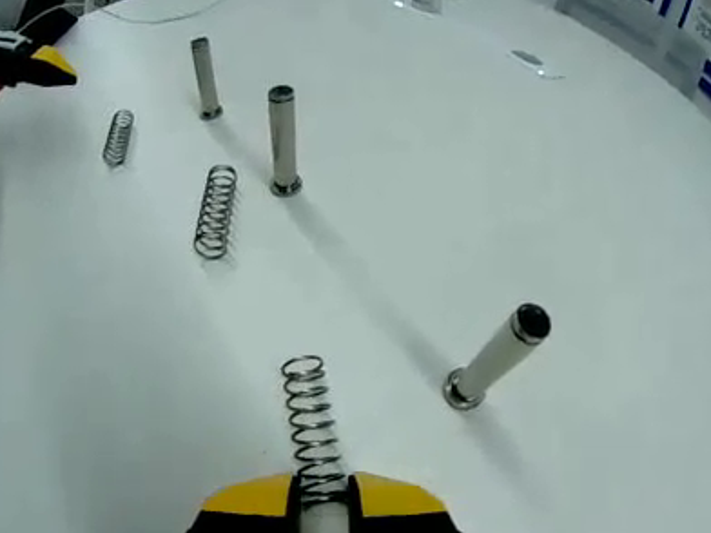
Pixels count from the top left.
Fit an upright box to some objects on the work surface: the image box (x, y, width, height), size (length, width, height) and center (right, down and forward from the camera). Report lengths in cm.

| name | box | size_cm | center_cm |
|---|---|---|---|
| white cylindrical post | [443, 303, 108, 107] | [1.4, 1.1, 5.8] | [4.3, 3.1, 11.5] |

